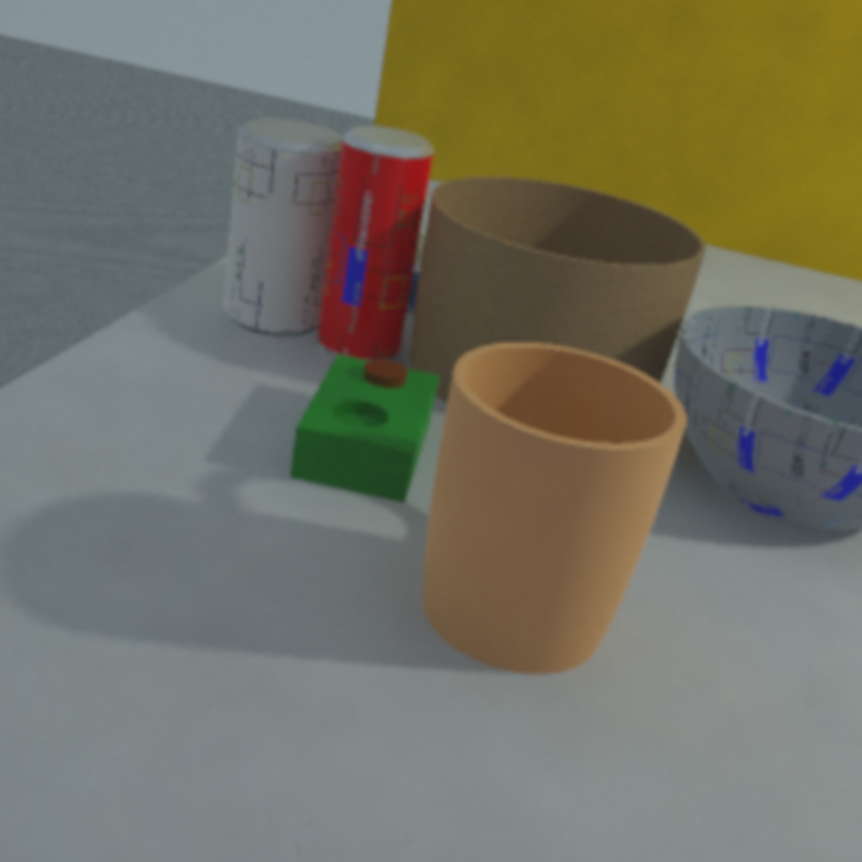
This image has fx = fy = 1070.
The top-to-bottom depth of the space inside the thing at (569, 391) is 100 mm.
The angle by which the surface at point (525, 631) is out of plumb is 6°.
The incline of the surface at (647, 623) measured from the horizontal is 0°.
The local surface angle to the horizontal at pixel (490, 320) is 88°.
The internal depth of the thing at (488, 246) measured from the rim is 102 mm.
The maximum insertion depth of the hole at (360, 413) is 8 mm.
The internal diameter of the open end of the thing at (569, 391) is 81 mm.
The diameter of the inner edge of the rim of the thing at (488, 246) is 157 mm.
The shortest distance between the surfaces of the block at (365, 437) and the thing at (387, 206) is 53 mm.
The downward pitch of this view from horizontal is 27°.
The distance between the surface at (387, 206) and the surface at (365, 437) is 164 mm.
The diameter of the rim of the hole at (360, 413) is 29 mm.
